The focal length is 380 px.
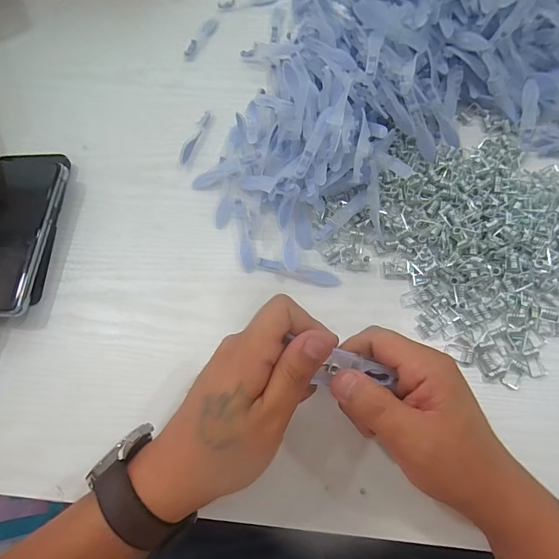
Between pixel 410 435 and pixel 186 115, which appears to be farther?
pixel 186 115

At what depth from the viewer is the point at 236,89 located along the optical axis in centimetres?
44.8

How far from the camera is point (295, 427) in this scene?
0.973ft

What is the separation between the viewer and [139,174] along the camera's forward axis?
0.407 metres

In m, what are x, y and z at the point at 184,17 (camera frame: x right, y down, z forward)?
(-0.122, -0.337, 0.487)

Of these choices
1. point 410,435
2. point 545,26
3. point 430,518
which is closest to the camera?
point 410,435

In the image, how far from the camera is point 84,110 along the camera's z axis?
44.2 cm

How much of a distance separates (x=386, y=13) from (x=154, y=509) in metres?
0.459

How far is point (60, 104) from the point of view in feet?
1.459

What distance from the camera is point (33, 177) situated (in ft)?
1.239

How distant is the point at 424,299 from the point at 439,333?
0.101ft

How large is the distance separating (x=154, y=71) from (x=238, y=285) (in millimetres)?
301

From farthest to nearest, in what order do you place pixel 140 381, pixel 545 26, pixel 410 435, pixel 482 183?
1. pixel 545 26
2. pixel 482 183
3. pixel 140 381
4. pixel 410 435

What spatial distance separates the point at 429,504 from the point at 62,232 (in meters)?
0.398

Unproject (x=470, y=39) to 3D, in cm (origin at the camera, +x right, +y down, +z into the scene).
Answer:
(19.2, -24.1, 38.1)

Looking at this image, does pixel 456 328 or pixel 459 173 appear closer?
pixel 456 328

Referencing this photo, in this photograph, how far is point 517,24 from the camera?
0.376m

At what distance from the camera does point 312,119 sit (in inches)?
14.11

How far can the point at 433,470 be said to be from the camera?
21.3 centimetres

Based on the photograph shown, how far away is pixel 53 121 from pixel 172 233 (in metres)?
0.212

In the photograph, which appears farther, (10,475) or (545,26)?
(545,26)

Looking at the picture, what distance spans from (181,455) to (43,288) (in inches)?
8.79

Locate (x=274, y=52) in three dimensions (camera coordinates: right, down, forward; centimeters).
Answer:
(-0.6, -27.2, 45.5)
